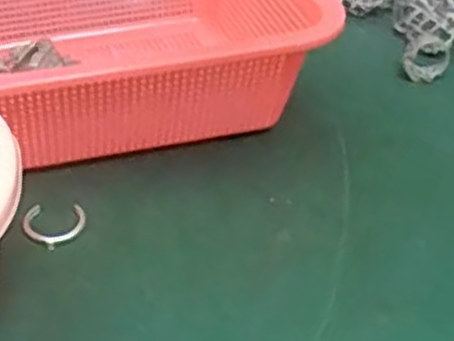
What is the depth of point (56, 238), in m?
0.390
